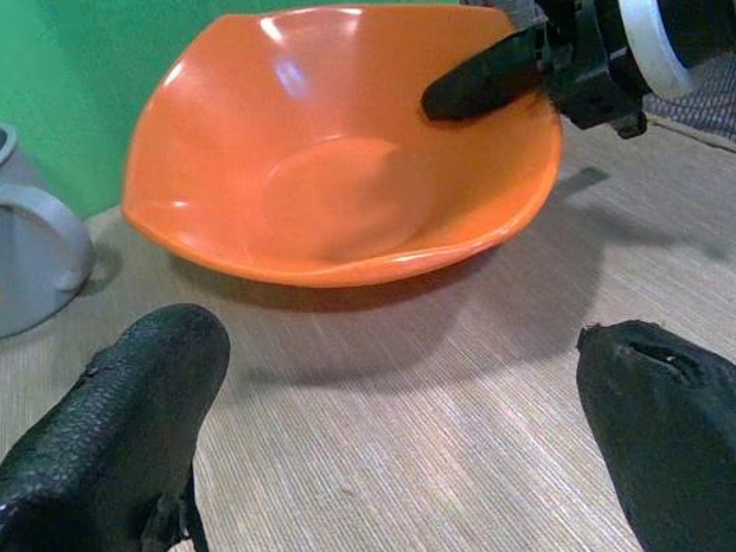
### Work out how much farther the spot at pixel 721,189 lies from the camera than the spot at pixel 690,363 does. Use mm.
185

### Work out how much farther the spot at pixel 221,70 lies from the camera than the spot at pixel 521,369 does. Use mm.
114

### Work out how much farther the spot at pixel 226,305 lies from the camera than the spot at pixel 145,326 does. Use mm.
184

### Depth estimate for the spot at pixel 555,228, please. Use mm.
265

